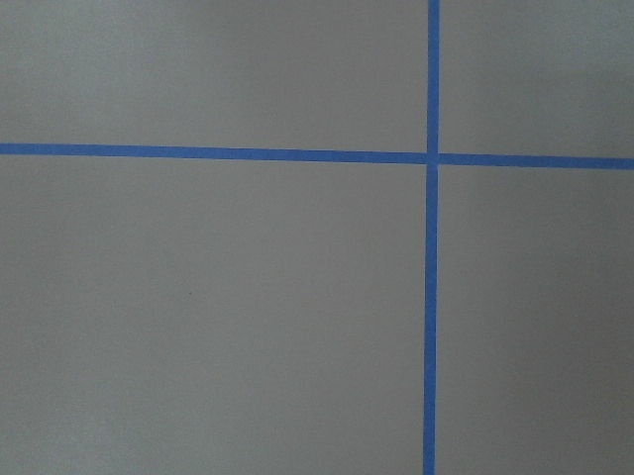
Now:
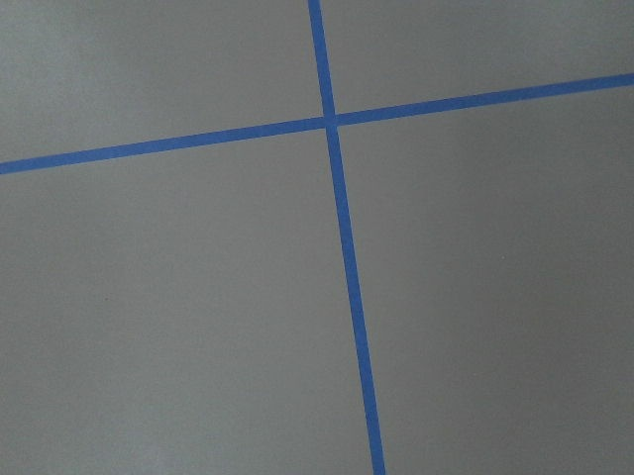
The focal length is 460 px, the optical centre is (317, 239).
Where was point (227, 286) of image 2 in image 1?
[308, 299]
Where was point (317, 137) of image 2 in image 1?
[417, 171]
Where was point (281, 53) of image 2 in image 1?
[395, 87]
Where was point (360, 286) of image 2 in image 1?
[436, 320]
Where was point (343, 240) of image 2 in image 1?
[427, 274]
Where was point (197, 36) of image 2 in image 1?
[318, 56]
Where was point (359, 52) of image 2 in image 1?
[469, 98]
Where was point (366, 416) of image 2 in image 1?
[423, 446]
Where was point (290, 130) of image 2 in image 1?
[393, 160]
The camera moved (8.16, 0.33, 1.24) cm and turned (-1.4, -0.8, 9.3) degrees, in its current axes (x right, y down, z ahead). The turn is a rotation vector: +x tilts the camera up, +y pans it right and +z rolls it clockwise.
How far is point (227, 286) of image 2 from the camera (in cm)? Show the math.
Match in image 1: (308, 299)
Lens distortion: small
With the camera's turn undone = (308, 299) rotated by (1.4, 0.8, -9.3) degrees = (323, 288)
Disparity in x = 323 - 227 = 96 px
Pixels from centre = 323 - 317 = 6 px
Depth = (focal length · move right - pixels from centre · move ahead) / disparity = (460 · 8.16 - 6 · 1.24) / 96 = (3753.6 - 7.44) / 96 = 3746.16 / 96 = 39.0 cm
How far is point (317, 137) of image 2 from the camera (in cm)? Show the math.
Match in image 1: (417, 171)
Lens distortion: small
With the camera's turn undone = (417, 171) rotated by (1.4, 0.8, -9.3) degrees = (411, 143)
Disparity in x = 411 - 317 = 94 px
Pixels from centre = 411 - 317 = 94 px
Depth = (focal length · move right - pixels from centre · move ahead) / disparity = (460 · 8.16 - 94 · 1.24) / 94 = (3753.6 - 116.56) / 94 = 3637.04 / 94 = 38.7 cm
